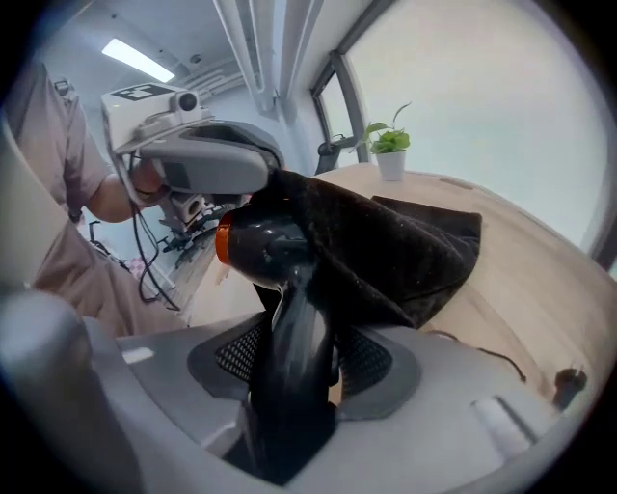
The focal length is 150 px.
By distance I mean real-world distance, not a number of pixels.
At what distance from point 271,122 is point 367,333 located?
10.768 feet

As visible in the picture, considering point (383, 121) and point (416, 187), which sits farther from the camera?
point (383, 121)

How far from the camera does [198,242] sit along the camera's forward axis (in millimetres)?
3050

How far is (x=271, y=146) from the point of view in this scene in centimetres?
7.9

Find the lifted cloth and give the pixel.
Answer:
[386, 241]

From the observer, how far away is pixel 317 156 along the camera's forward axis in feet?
6.493

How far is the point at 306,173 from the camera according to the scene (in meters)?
2.716

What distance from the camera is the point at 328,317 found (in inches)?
3.66

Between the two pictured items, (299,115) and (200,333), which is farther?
(299,115)

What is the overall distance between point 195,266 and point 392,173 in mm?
2895

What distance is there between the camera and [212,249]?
2.485m

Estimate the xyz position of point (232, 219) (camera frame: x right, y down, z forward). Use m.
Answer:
(-0.060, -0.019, 0.108)

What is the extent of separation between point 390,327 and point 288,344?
0.218ft

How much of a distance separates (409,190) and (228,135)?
44.1 cm

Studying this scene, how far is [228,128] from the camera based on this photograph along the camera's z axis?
0.302 ft

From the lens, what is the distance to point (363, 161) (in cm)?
122.6

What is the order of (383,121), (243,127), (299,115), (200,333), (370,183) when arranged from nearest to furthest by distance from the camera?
(200,333) → (243,127) → (370,183) → (383,121) → (299,115)

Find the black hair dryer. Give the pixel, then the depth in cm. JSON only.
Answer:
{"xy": [289, 318], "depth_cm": 9.1}

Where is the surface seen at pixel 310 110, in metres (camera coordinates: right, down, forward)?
(0.048, -1.845, 1.605)
